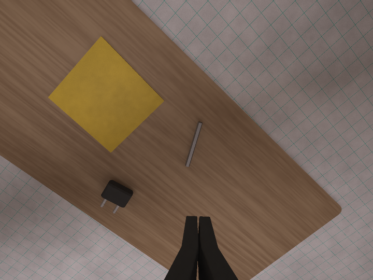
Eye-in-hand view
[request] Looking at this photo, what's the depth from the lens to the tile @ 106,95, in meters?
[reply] ~0.279m
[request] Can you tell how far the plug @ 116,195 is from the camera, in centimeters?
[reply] ~31.2cm
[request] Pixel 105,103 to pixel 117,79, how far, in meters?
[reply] ~0.033m
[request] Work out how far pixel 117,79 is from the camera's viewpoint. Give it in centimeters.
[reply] ~27.3cm
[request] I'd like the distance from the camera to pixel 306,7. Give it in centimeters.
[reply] ~25.2cm
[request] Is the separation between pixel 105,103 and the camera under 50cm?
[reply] Yes
